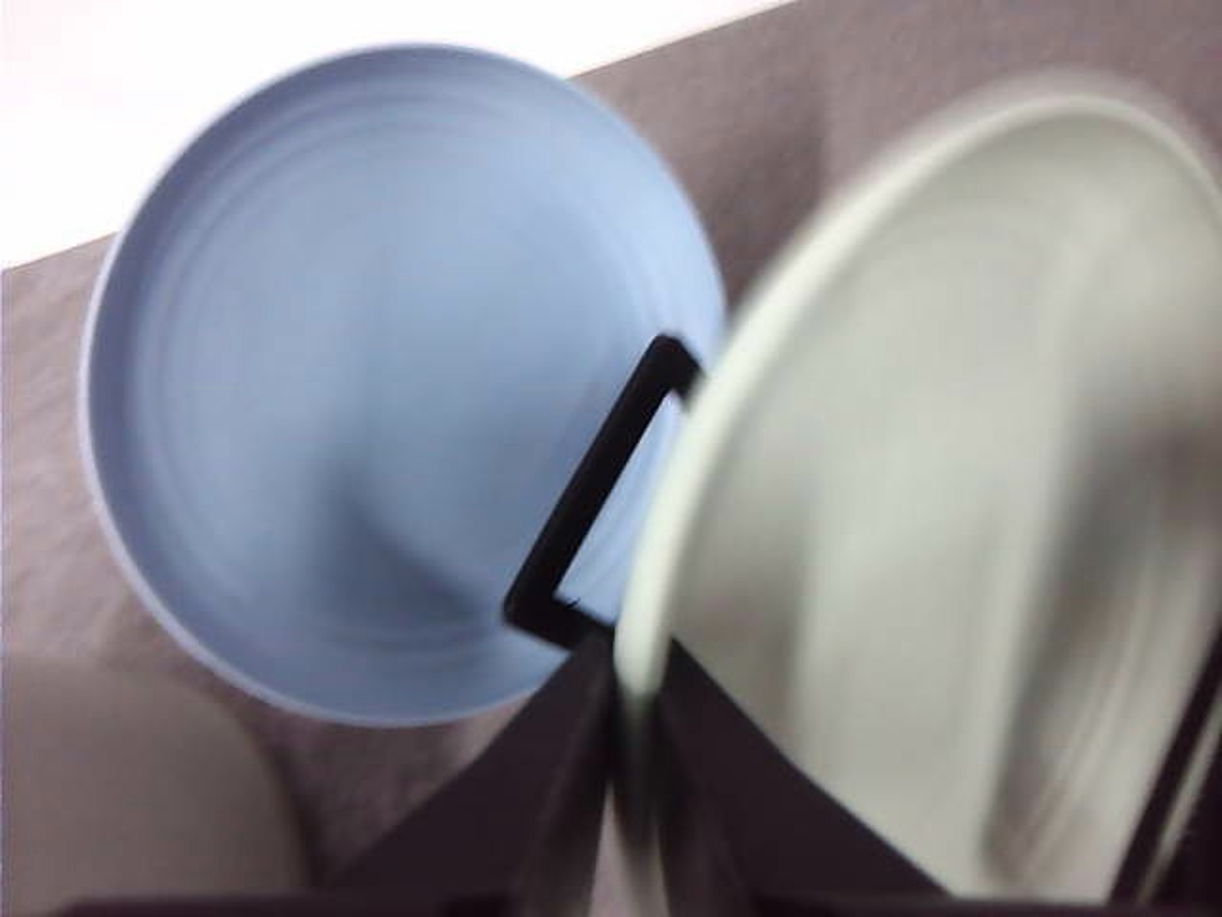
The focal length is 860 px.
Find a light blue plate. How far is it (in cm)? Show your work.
Location: (379, 306)
Opposite edges: (225, 675), (529, 67)
Size in pixels = sqrt((529 - 225)^2 + (675 - 67)^2) = 680 px
Actual size: about 19.0 cm
Distance = focal length * actual size / size in pixels = 860 * 19.0 / 680 = 24.0 cm
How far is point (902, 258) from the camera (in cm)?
14.0
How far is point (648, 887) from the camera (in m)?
0.11
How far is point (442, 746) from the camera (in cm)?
34.1
